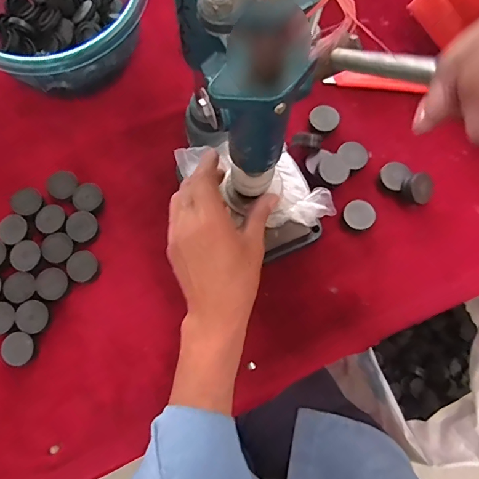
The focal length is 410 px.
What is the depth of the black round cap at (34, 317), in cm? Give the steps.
Edge pixels: (32, 299), (31, 335)
Real size ≈ 3.6 cm
Size in pixels = √((32 - 31)² + (335 - 299)²) = 36 px
Depth = focal length · real size / size in pixels = 410 · 3.6 / 36 = 41.0 cm
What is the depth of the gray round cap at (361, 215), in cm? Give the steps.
Edge pixels: (342, 215), (376, 215)
Real size ≈ 3.7 cm
Size in pixels = 376 - 342 = 34 px
Depth = focal length · real size / size in pixels = 410 · 3.7 / 34 = 44.6 cm
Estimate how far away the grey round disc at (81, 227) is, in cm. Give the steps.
Edge pixels: (65, 227), (98, 227)
Real size ≈ 3.5 cm
Size in pixels = 98 - 65 = 33 px
Depth = focal length · real size / size in pixels = 410 · 3.5 / 33 = 43.5 cm
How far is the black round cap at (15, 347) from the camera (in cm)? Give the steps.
Edge pixels: (17, 331), (17, 367)
Real size ≈ 3.6 cm
Size in pixels = 367 - 331 = 36 px
Depth = focal length · real size / size in pixels = 410 · 3.6 / 36 = 41.0 cm
